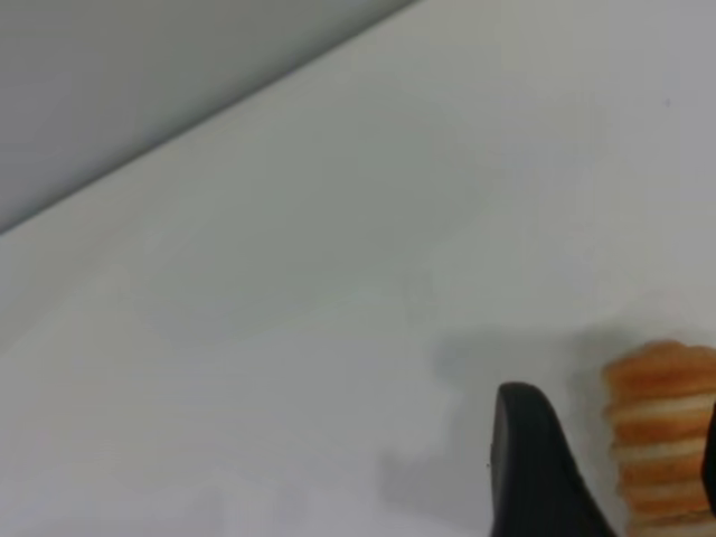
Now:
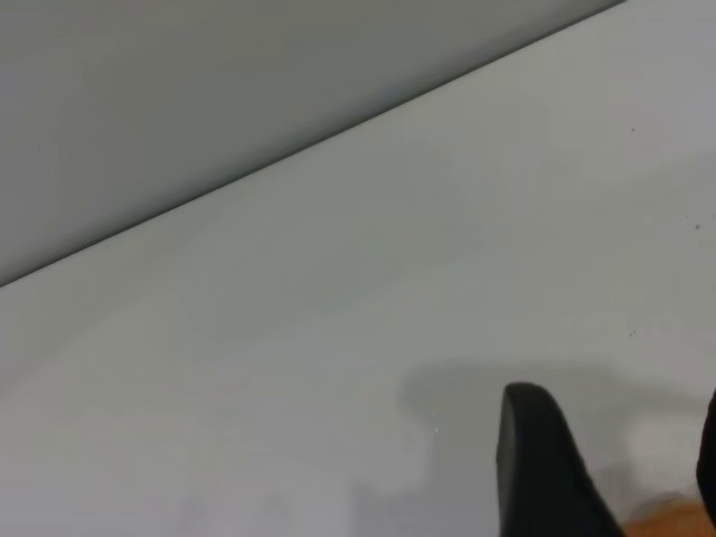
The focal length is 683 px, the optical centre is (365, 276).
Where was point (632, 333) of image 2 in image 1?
[614, 206]
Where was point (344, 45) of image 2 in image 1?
out of view
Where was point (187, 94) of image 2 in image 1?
[188, 19]
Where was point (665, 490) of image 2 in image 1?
[647, 342]
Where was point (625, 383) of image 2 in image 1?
[609, 251]
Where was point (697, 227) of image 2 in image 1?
[671, 103]
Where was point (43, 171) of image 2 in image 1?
[62, 103]
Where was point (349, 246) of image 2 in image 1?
[349, 153]
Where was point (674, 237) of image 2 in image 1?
[649, 115]
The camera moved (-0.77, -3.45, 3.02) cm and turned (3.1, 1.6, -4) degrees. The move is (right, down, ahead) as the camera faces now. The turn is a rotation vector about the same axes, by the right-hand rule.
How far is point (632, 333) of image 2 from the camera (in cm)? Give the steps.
Match in image 1: (614, 206)
Lens distortion: small
With the camera's turn undone = (614, 206) rotated by (-3.1, -1.6, 4) degrees = (595, 260)
Shift in y = 260 - 333 = -73 px
Pixels from centre = 260 - 276 = -16 px
Depth = (focal length × move down - pixels from centre × move ahead) / shift = (683 × (-3.45) - (-16) × 3.02) / (-73) = (-2356.35 - (-48.32)) / (-73) = -2308.03 / (-73) = 31.6 cm
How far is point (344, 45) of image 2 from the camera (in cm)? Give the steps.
Match in image 1: out of view, so can't triangulate
Depth by eye ≈ 36.7 cm
